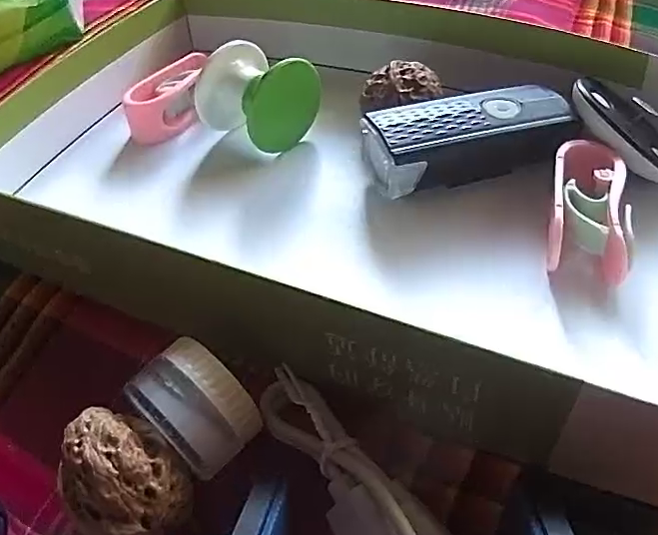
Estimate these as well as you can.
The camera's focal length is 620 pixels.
- farther from lens, the small capped jar at pixel (191, 405) or point (102, 117): Point (102, 117).
- range to the green-sided box at pixel (400, 355): 11.5cm.
- estimated depth of the walnut at pixel (126, 480): 10.6cm.
- point (289, 206) z distance from camera: 19.1cm.
